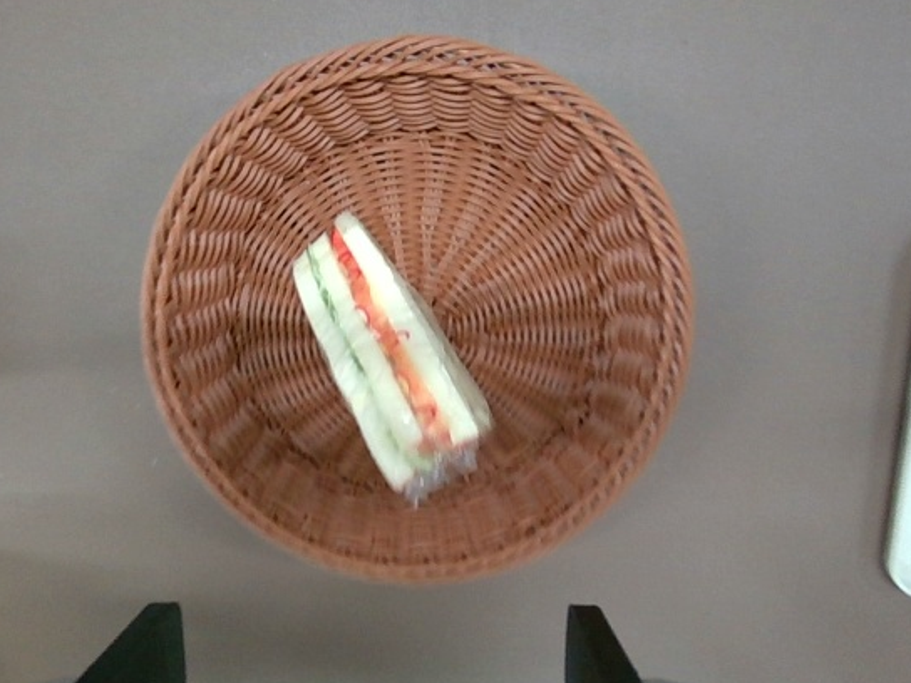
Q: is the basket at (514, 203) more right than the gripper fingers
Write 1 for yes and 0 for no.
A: 1
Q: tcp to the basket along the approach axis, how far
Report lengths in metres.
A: 0.225
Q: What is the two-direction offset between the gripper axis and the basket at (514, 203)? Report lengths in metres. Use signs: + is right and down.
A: [0.062, -0.130]
